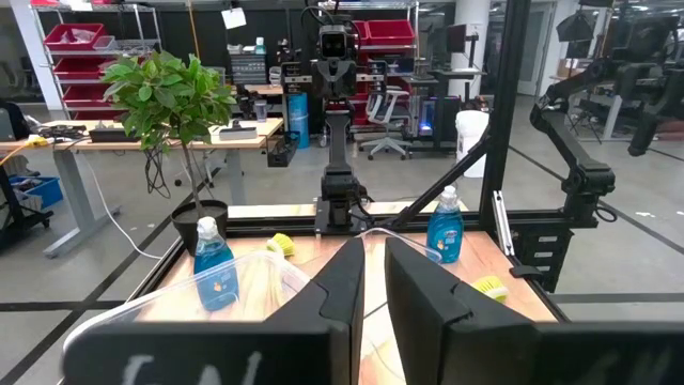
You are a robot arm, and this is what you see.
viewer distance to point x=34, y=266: 223 cm
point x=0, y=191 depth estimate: 236 cm
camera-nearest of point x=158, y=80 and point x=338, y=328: point x=338, y=328
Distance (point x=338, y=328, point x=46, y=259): 305 cm
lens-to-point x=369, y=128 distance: 441 cm
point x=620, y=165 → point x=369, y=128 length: 287 cm
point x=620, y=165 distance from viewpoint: 381 cm
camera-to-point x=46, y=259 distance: 231 cm
